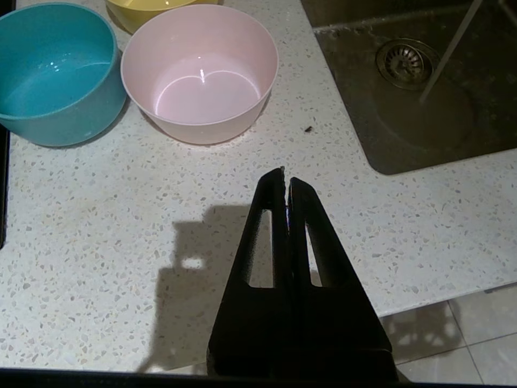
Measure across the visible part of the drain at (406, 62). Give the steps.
Real size ~ 9.4 cm
Endpoints: (380, 48), (430, 75)
Size in the image = sqrt((430 - 380)**2 + (75 - 48)**2) = 57 px
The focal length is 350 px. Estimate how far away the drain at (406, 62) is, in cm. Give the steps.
Depth = focal length * real size / size in the image = 350 * 9.4 / 57 = 57.7 cm
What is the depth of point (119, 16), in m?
0.31
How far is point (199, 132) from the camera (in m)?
0.25
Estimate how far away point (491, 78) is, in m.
0.57
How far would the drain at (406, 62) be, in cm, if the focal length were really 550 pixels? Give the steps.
Depth = focal length * real size / size in the image = 550 * 9.4 / 57 = 90.7 cm
